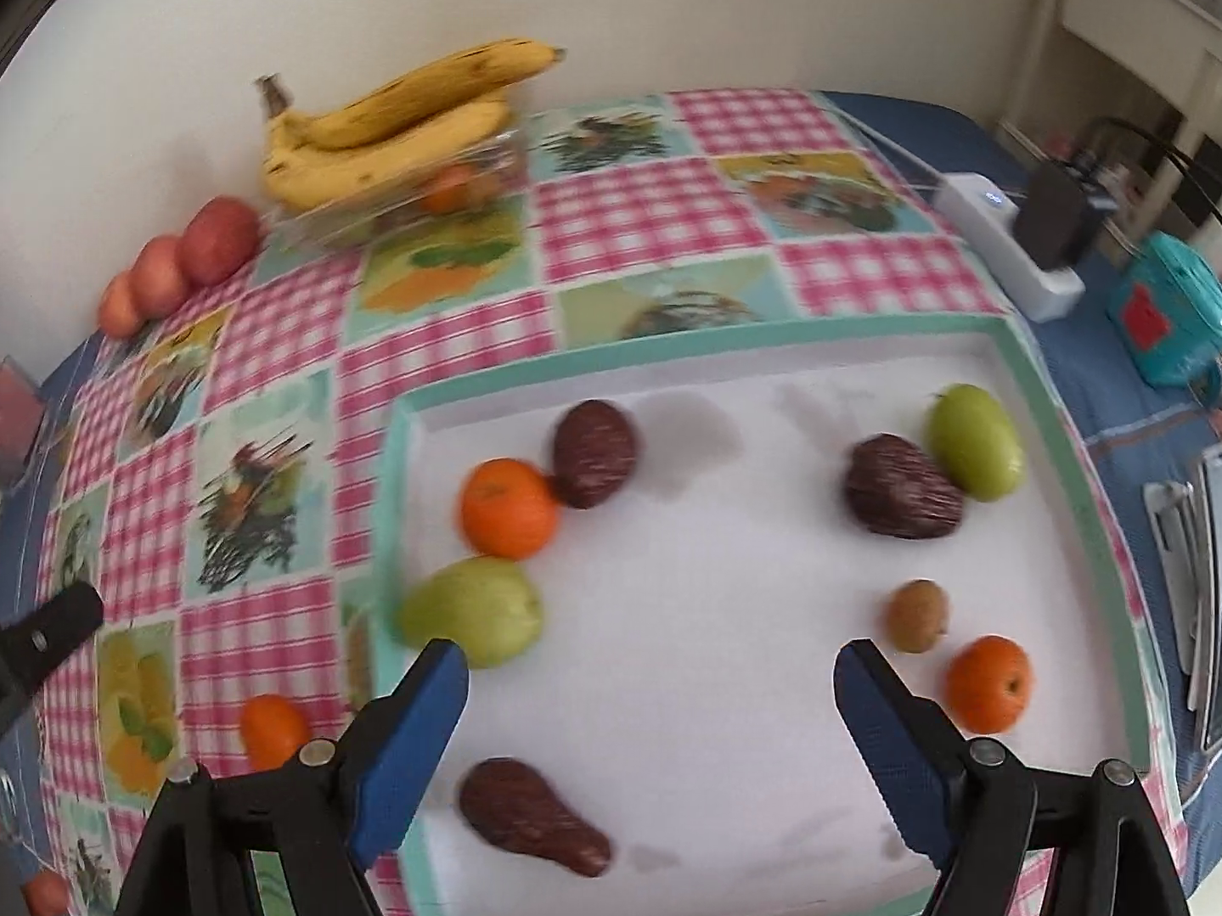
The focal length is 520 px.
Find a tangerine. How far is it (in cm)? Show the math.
Location: (505, 509)
Edge pixels: (458, 499), (558, 517)
Size in pixels = sqrt((558 - 458)^2 + (517 - 499)^2) = 102 px
True size: about 3.6 cm
Depth = focal length * true size / size in pixels = 520 * 3.6 / 102 = 18.4 cm
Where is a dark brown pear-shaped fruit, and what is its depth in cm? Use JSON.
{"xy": [510, 805], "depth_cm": 13.6}
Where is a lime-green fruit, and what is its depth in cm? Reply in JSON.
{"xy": [481, 605], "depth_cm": 15.5}
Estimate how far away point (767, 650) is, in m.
0.177
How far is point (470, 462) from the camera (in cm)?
21.1
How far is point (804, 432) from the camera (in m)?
0.209
